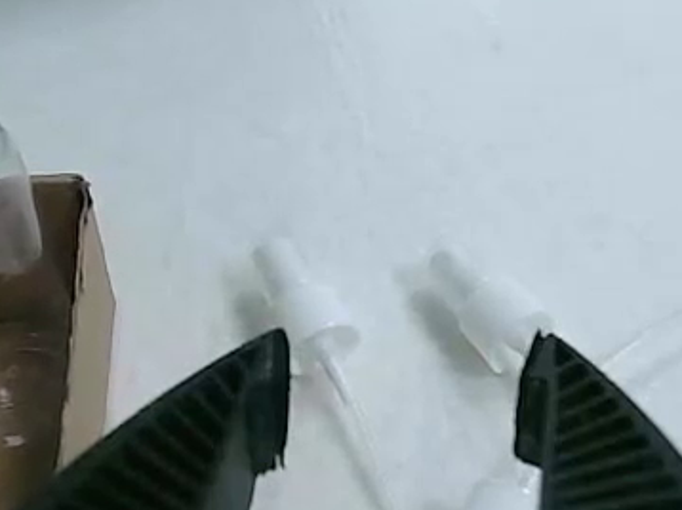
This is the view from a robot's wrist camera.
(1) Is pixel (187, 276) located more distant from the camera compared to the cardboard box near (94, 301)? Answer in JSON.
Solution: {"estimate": true}
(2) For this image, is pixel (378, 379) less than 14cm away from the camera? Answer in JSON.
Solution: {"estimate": false}
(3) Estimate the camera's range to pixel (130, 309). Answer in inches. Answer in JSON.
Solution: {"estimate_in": 11}
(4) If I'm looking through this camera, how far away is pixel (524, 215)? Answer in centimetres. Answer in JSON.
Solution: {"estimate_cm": 31}
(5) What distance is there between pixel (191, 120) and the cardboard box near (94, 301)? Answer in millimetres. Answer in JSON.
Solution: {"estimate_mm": 134}
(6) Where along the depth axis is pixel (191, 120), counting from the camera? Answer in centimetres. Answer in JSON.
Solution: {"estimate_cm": 35}
